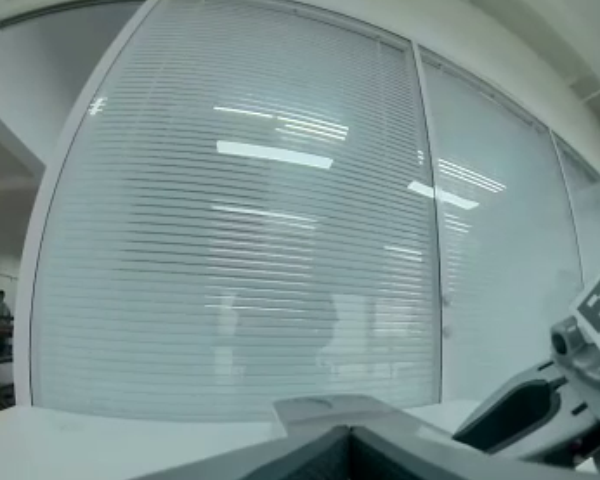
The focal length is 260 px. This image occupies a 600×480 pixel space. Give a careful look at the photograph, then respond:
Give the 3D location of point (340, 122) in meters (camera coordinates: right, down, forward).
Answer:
(0.113, -0.357, 0.774)

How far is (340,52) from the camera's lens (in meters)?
0.883

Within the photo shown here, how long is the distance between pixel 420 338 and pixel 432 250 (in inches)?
10.31

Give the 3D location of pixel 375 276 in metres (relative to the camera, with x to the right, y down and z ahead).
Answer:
(0.192, 0.090, 0.645)

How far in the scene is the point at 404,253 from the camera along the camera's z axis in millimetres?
683

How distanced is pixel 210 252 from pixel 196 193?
14.8 cm

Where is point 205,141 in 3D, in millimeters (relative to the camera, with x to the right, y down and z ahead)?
(-241, -255, 669)

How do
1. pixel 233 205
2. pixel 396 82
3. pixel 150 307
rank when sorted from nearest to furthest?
pixel 150 307, pixel 233 205, pixel 396 82

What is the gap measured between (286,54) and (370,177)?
513 millimetres

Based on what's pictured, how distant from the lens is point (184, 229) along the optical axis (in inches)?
23.27

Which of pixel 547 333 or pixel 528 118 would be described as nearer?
pixel 547 333

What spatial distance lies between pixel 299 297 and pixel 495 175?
90.1 cm

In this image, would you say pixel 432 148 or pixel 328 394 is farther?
pixel 432 148

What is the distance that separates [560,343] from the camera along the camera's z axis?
0.407 feet

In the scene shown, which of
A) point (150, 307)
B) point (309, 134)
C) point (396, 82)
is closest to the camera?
point (150, 307)

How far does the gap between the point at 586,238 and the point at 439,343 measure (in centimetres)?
127.5

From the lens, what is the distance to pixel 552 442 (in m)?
0.077

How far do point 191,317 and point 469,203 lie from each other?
892mm

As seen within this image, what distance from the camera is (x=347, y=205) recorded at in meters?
0.691

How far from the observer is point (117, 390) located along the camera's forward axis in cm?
45.1

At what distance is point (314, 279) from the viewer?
0.612 metres

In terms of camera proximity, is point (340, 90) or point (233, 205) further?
point (340, 90)

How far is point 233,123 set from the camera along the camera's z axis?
70.0 centimetres
